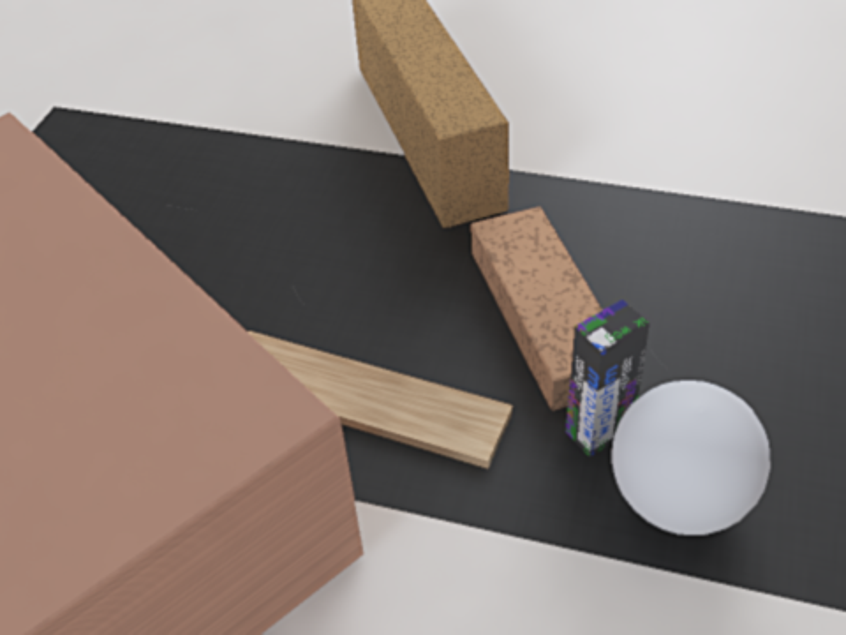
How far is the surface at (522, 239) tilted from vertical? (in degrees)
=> 90°.
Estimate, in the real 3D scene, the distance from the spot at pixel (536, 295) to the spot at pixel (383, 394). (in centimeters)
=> 7.5 cm.
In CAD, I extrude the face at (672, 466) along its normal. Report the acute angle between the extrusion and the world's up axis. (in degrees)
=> 48°.
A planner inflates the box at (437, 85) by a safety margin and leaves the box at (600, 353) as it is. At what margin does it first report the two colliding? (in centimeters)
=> 12.4 cm.
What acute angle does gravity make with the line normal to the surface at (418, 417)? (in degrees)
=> 0°.
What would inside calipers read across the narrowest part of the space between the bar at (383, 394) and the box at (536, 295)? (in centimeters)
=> 1.5 cm.
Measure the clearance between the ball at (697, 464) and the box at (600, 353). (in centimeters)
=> 0.7 cm.
